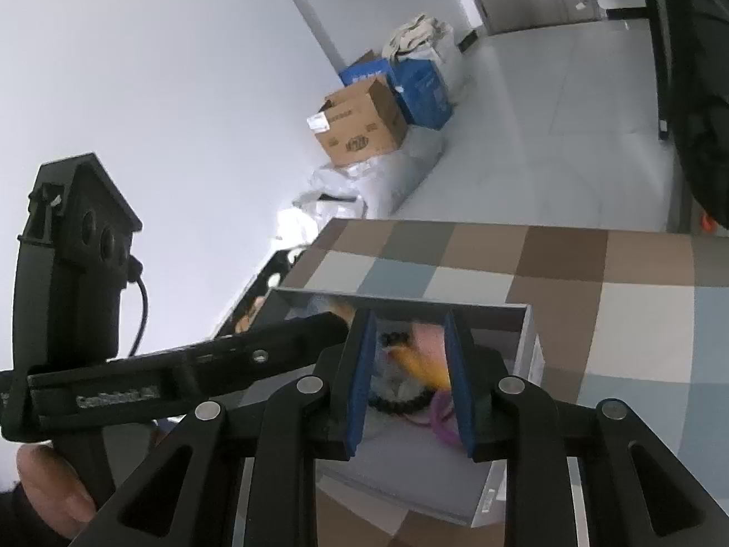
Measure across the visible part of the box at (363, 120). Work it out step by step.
True size ≈ 29.2 cm
Opposite edges: (320, 142), (396, 105)
Size in the image = √((396 - 320)² + (142 - 105)²) = 85 px
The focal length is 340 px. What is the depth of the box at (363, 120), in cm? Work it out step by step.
Depth = focal length × true size / size in the image = 340 × 29.2 / 85 = 116.8 cm
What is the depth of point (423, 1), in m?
1.70
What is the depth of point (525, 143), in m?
1.08
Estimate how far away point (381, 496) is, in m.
0.15
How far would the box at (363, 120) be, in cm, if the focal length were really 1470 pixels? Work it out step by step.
Depth = focal length × true size / size in the image = 1470 × 29.2 / 85 = 505.0 cm
